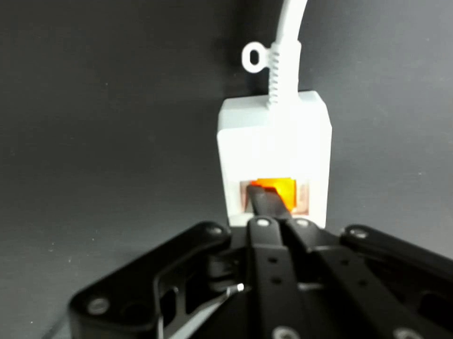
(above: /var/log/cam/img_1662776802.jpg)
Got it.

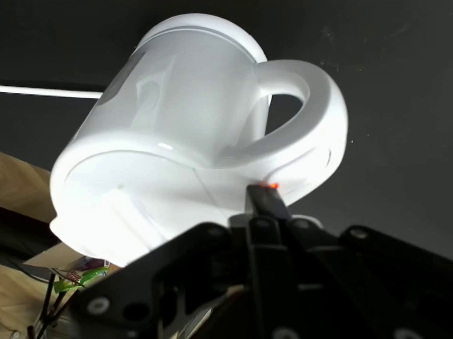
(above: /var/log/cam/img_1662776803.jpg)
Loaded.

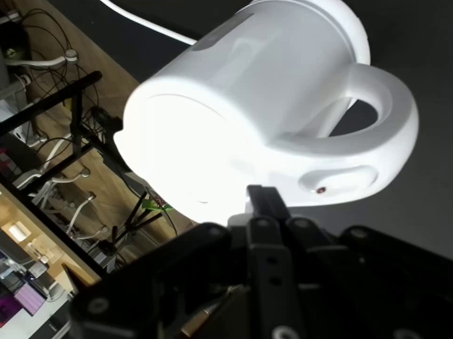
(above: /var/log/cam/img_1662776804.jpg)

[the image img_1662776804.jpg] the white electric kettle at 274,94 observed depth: 20 cm
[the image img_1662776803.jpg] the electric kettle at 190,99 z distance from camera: 20 cm
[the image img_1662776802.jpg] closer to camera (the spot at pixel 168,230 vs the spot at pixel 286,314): The spot at pixel 286,314
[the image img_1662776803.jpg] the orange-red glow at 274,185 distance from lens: 17 cm
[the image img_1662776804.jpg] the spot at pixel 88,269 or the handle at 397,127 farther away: The spot at pixel 88,269
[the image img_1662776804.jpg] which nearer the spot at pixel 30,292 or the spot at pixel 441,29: The spot at pixel 441,29
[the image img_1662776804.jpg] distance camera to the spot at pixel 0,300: 363 cm
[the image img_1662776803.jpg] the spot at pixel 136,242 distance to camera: 20 cm
